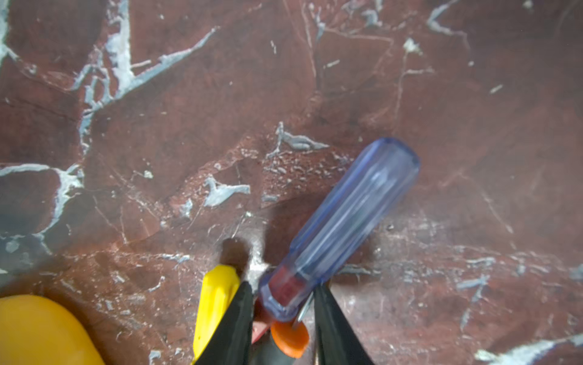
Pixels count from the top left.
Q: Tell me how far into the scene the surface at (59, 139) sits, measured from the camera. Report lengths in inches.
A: That's 4.4 in.
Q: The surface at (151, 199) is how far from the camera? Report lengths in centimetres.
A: About 11.0 cm.
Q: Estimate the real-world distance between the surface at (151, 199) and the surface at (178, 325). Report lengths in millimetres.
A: Approximately 77 mm.
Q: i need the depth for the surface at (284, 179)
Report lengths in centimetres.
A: I'd estimate 9.6 cm.
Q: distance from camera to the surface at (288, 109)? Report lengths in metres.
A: 0.089 m, roughly.
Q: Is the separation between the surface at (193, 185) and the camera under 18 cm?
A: Yes
